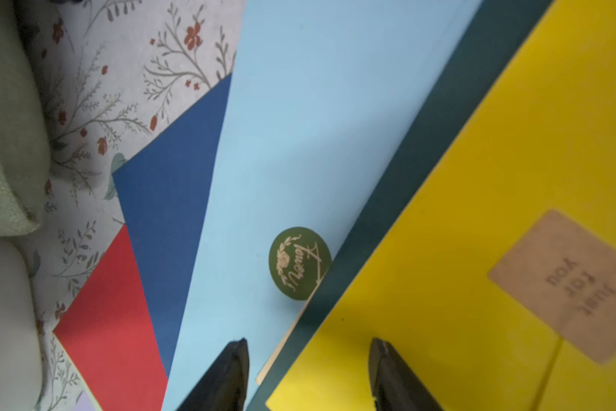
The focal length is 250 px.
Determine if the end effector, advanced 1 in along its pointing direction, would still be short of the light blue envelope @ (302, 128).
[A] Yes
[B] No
A
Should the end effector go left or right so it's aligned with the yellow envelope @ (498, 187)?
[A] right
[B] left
A
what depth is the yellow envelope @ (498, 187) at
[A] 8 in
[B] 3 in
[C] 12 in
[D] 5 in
B
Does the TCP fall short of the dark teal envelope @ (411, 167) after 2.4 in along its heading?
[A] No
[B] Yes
A
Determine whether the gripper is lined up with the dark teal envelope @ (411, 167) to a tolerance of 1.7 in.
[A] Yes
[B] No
B
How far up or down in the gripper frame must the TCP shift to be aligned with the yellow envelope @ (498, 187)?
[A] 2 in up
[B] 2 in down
A
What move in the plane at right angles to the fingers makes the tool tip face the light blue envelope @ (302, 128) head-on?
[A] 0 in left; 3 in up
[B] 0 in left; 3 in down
A
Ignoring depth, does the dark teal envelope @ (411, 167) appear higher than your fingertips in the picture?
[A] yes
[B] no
A
